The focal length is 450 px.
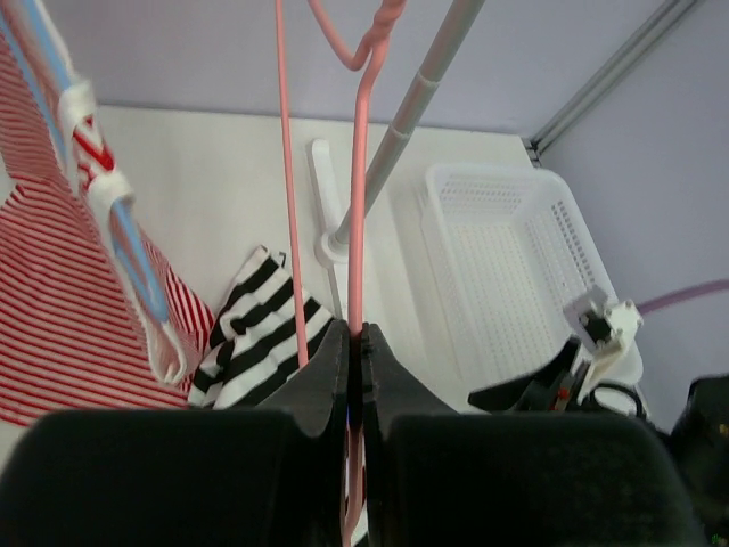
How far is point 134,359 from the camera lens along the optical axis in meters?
0.481

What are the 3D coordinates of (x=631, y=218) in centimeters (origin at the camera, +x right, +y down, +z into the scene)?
(46.9, -10.5, 77.8)

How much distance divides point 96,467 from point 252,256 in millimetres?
570

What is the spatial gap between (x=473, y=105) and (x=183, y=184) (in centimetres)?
52.2

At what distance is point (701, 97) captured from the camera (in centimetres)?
66.6

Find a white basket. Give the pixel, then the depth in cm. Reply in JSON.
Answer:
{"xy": [513, 262], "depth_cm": 74.6}

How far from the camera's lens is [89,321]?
481mm

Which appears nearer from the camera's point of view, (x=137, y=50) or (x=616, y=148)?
(x=137, y=50)

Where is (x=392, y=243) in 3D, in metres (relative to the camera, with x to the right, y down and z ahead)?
(0.040, -0.052, 0.680)

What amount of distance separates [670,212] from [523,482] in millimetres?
849

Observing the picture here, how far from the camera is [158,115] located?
63.7 cm

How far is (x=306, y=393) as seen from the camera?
8.8cm

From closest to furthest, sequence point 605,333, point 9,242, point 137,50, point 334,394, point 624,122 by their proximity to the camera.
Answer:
point 334,394 < point 605,333 < point 9,242 < point 137,50 < point 624,122

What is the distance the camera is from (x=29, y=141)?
41.5cm

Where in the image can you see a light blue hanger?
(134, 243)

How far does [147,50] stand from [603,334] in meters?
0.606

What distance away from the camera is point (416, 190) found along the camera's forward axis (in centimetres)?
74.5

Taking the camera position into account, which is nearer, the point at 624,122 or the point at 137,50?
the point at 137,50

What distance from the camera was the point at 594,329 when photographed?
0.307 meters
